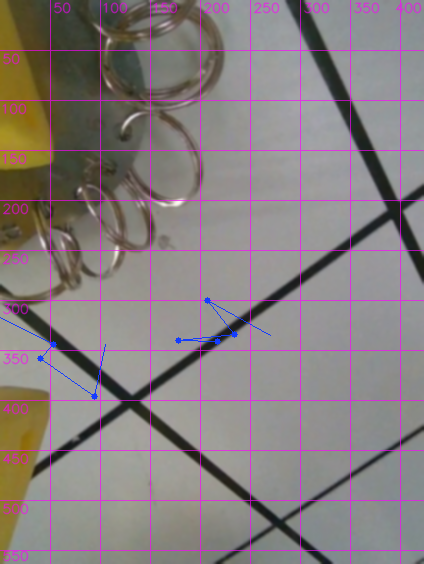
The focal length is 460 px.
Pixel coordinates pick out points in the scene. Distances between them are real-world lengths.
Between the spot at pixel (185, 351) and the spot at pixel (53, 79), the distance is 0.084 metres.
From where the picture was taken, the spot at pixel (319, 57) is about 0.110 metres away.
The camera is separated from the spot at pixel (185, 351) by 0.142 metres.
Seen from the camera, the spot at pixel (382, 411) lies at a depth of 0.181 metres.
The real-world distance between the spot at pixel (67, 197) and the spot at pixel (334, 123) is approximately 0.071 metres.
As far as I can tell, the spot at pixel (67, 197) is 0.109 metres from the camera.
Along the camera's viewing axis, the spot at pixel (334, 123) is 0.119 metres out.
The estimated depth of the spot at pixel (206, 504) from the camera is 0.180 metres.
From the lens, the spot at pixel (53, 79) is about 0.096 metres away.
